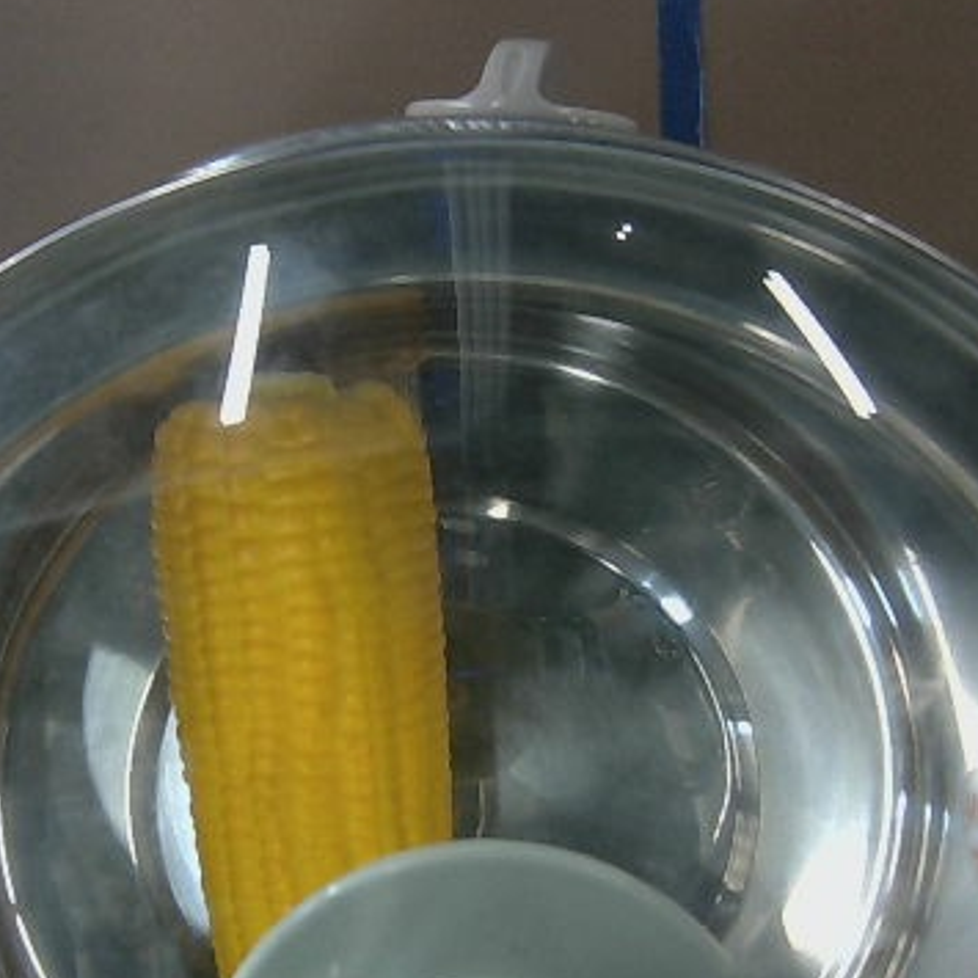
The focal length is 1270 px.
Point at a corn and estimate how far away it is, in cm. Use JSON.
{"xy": [296, 555], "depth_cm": 21.3}
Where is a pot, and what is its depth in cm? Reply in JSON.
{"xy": [847, 629], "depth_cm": 24.1}
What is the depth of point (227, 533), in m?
0.213
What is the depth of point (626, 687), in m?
0.273
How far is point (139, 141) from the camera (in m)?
0.293
